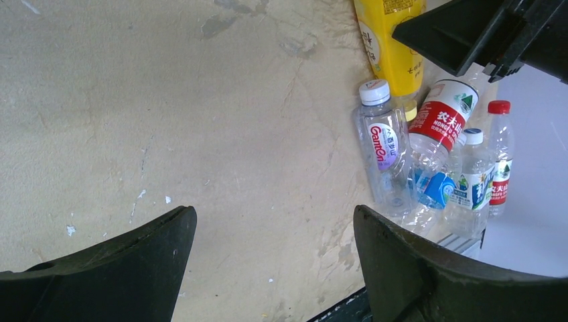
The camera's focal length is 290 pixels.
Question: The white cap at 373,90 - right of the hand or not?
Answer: Yes

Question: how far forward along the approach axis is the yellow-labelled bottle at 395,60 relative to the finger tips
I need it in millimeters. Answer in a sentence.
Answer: Only counting the approach direction, the yellow-labelled bottle at 395,60 is forward of the fingertip plane by 204 mm.

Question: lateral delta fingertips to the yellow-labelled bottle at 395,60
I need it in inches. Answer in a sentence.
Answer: The sideways correction needed to align the end effector with the yellow-labelled bottle at 395,60 is 4.8 in right.

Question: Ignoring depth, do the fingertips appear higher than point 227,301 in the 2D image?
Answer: Yes.

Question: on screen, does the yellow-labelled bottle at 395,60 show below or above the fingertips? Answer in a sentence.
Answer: In the picture, the yellow-labelled bottle at 395,60 is above the fingertips.

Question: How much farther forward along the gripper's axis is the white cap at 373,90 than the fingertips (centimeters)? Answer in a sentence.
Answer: The white cap at 373,90 lies ahead of the gripper tips, along the gripper axis, by 18.4 cm.

